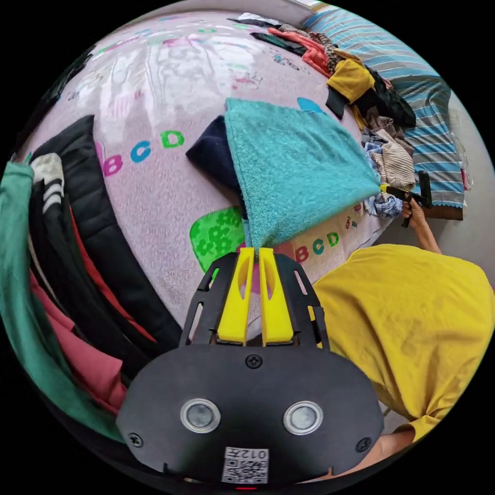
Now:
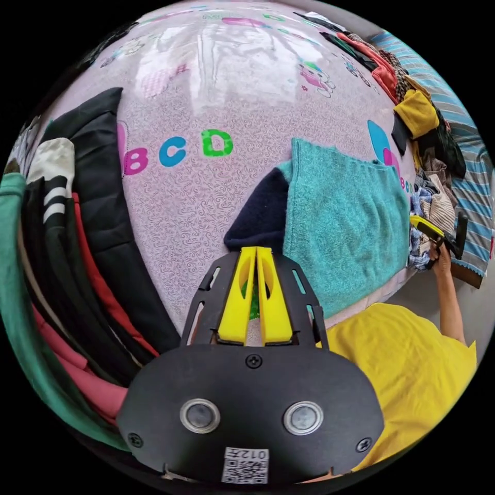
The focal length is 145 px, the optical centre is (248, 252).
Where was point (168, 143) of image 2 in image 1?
[136, 146]
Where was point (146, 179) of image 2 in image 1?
[122, 176]
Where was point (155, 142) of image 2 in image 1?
[126, 148]
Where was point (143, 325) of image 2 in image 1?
[132, 306]
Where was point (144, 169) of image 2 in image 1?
[120, 169]
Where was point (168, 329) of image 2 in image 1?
[156, 306]
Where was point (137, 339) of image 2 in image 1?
[129, 321]
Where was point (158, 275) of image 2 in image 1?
[140, 251]
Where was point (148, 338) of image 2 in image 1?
[140, 321]
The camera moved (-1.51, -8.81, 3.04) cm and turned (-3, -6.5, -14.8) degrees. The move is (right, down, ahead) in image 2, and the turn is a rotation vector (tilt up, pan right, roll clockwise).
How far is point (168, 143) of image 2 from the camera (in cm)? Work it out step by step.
Same point in image 1: (136, 146)
Lens distortion: too large to triangulate
Depth by eye ≈ 13.7 cm
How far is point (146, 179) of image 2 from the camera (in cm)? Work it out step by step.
Same point in image 1: (122, 176)
Lens distortion: too large to triangulate
Depth by eye ≈ 14.8 cm
